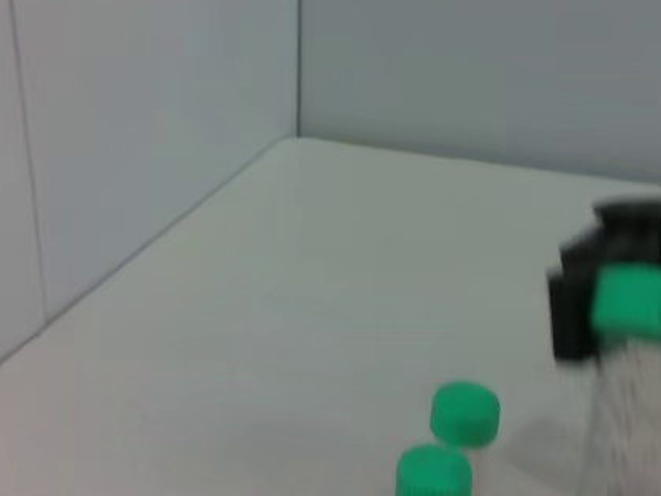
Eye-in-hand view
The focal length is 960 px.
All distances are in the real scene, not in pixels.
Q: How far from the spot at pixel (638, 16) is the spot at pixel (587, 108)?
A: It's about 80 mm.
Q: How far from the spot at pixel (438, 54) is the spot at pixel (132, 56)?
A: It's about 304 mm.
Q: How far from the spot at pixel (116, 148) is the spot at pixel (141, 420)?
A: It's about 180 mm.
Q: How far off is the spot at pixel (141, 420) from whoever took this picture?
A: Somewhere near 468 mm.
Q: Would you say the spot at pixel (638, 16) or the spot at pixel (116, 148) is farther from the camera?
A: The spot at pixel (638, 16) is more distant.
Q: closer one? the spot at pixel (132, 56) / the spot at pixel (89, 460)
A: Should be the spot at pixel (89, 460).
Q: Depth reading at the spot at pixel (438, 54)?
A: It's 789 mm away.
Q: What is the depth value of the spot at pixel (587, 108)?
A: Roughly 774 mm.
